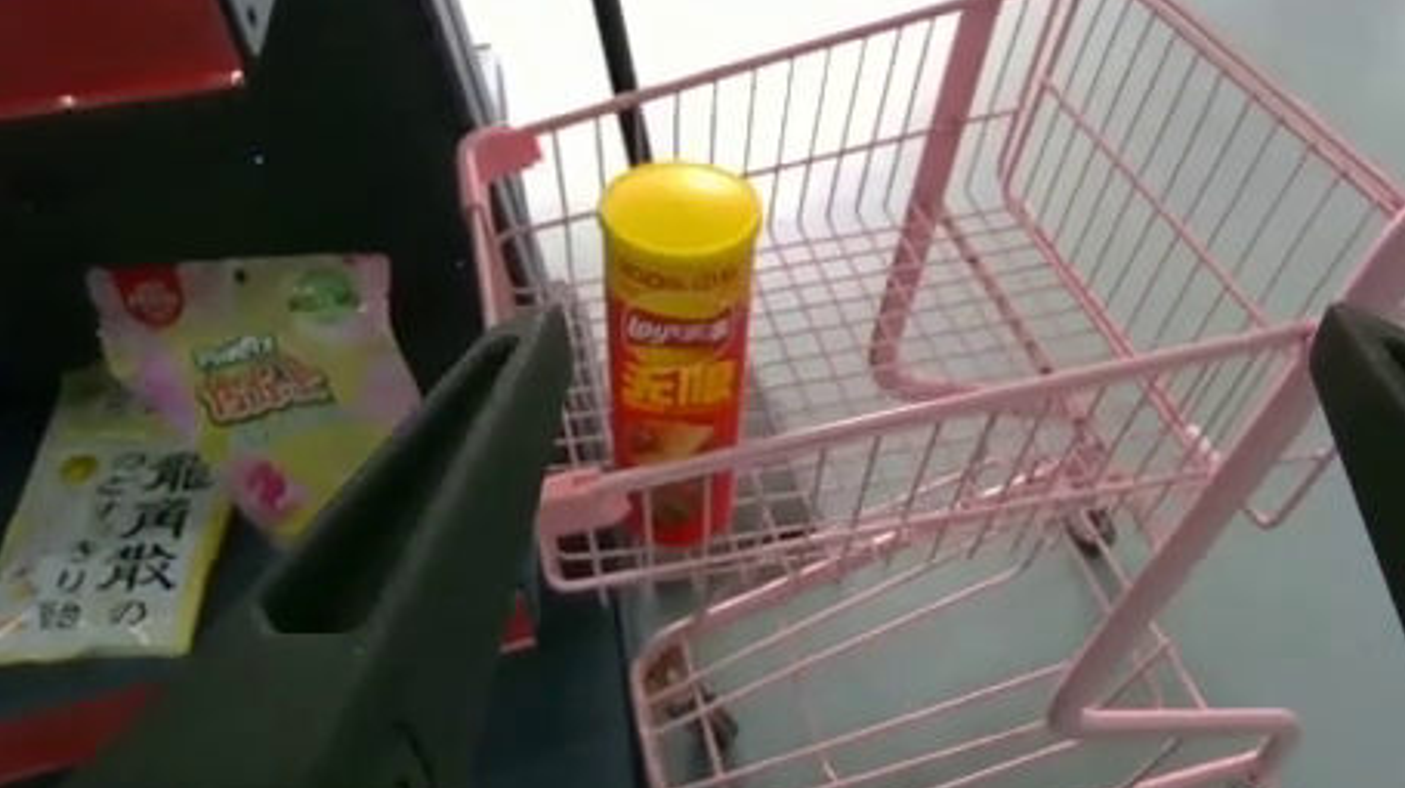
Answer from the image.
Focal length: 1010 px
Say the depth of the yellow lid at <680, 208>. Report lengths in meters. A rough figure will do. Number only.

0.43

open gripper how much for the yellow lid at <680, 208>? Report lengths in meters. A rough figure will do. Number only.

0.07

